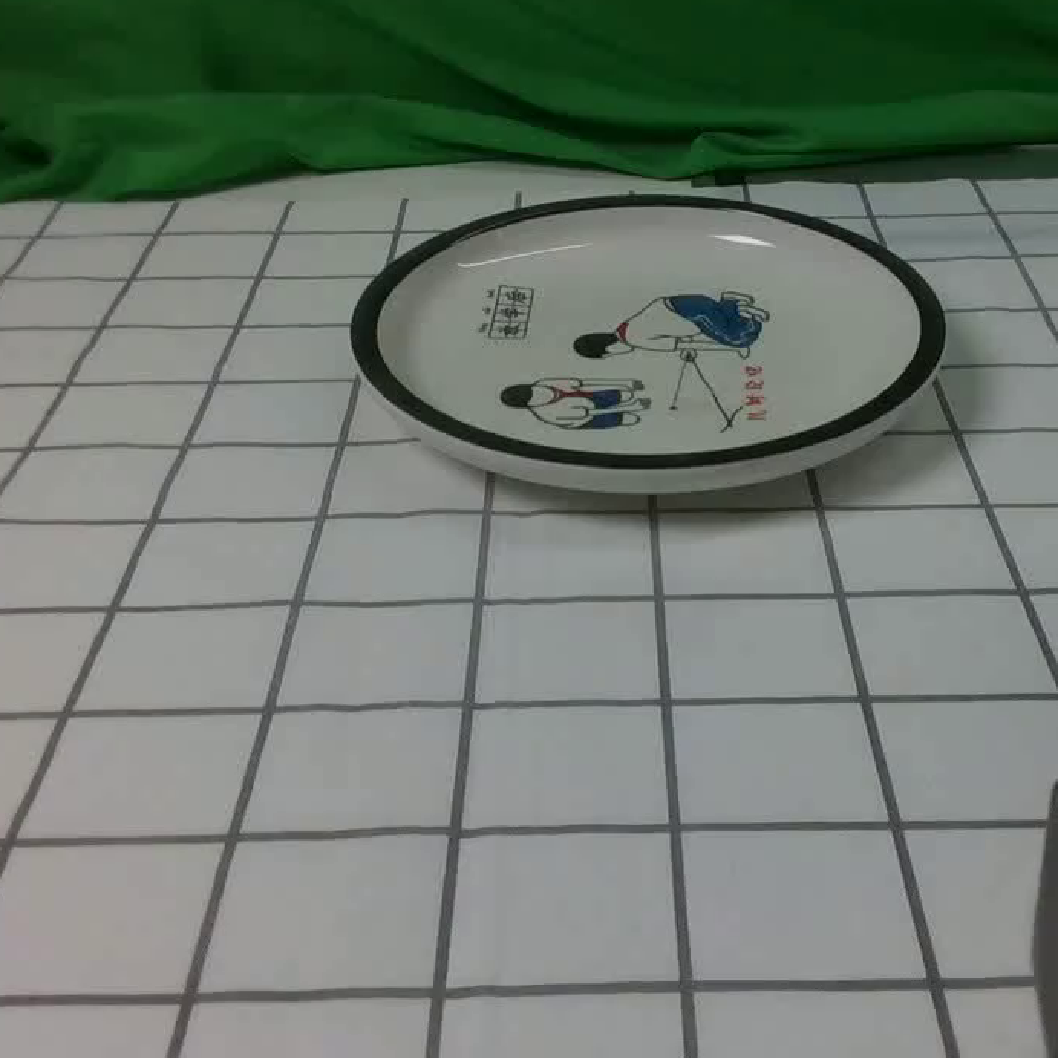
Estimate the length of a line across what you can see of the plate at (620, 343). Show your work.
Real size ≈ 18.5 cm
Opposite edges: (352, 345), (943, 345)
Size in the image = 943 - 352 = 591 px
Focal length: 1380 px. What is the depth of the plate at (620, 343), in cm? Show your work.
Distance from the camera = focal length · real size / size in the image = 1380 · 18.5 / 591 = 43.2 cm
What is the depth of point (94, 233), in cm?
56.7
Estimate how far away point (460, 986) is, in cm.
26.8
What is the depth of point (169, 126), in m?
0.596
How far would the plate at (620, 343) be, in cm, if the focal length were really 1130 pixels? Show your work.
Distance from the camera = focal length · real size / size in the image = 1130 · 18.5 / 591 = 35.4 cm
